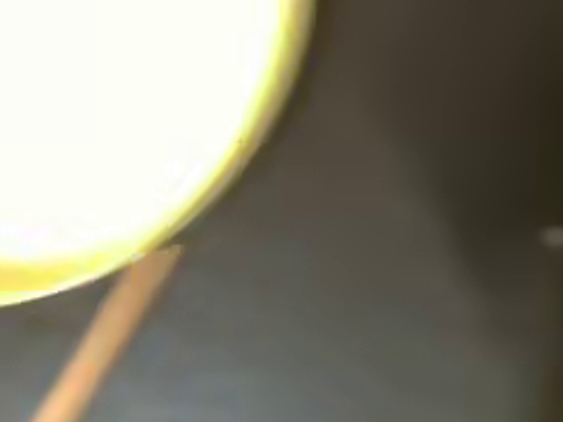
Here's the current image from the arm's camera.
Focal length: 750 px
### I want to know how far the yellow plate near x=24, y=68 is from the camera. Measure in m.
about 0.239 m

### Find the real distance, not the image one, between the spot at x=430, y=19 and the yellow plate near x=24, y=68. Measure in m.
about 0.127 m

### Quick one: depth of the spot at x=132, y=114? Measure in m.
about 0.229 m

### Estimate depth: the spot at x=21, y=63. Measure in m.
about 0.239 m

### What depth would a depth sensor at the camera report for the spot at x=148, y=40? Measure in m.
about 0.231 m

### depth of the spot at x=430, y=19
Measure in m.
about 0.223 m

